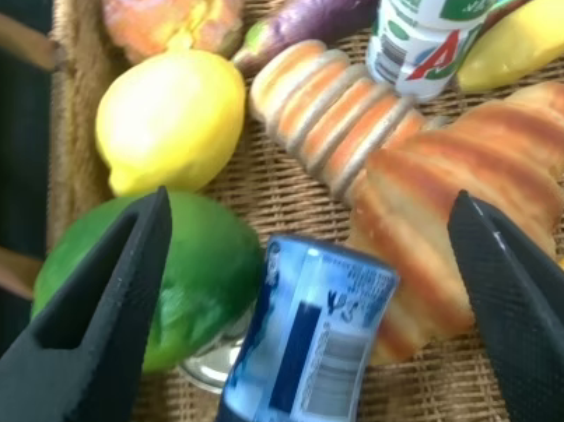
please estimate depth for the purple vegetable located at x=312, y=24
A) 25.6 cm B) 52.6 cm
A
By what amount is the surface at x=20, y=69 deeper than the surface at x=185, y=224?
A) 8.6 cm B) 13.4 cm
B
Can you see whether the yellow lemon located at x=171, y=120 or the surface at x=525, y=151 is farther from the camera?
A) the surface at x=525, y=151 B) the yellow lemon located at x=171, y=120
B
what's the gap in depth from the surface at x=276, y=267 to the surface at x=73, y=41
A) 6.8 cm B) 3.8 cm
A
Could you check which is nearer to the camera, the surface at x=367, y=275 or the surface at x=115, y=257?
A) the surface at x=115, y=257 B) the surface at x=367, y=275
A
